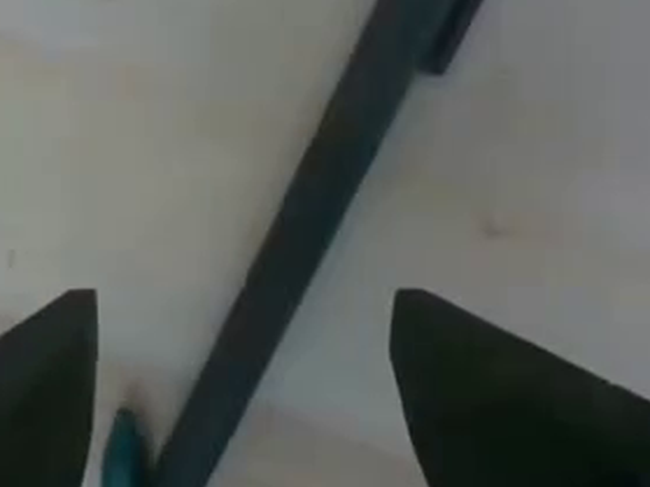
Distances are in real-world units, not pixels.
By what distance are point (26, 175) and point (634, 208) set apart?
100 millimetres

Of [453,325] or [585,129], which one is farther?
[585,129]

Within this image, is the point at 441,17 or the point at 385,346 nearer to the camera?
the point at 441,17

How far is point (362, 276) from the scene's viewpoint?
0.437ft

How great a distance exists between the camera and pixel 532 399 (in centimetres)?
7.9

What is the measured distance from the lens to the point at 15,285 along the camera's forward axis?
136mm

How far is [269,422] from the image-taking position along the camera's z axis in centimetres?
14.4

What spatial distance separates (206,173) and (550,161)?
0.179 ft

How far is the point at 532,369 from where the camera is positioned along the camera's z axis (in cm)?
8.6

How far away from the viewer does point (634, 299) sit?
13.3cm

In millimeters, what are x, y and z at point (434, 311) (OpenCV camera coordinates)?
(14, 9, 104)

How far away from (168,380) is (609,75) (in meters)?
0.090

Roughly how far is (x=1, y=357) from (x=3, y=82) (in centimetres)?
6.4

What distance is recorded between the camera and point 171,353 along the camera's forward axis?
0.457 feet

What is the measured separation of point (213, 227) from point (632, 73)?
0.225 feet

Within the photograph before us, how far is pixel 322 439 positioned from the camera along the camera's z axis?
14.4cm

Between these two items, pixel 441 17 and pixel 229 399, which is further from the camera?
pixel 229 399

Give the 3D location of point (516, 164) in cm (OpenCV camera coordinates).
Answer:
(2.9, -1.3, 12.6)

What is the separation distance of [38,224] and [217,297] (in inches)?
1.38

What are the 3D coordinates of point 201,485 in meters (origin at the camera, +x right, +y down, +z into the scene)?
(-0.024, 0.046, 0.147)

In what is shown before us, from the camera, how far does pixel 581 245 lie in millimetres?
131
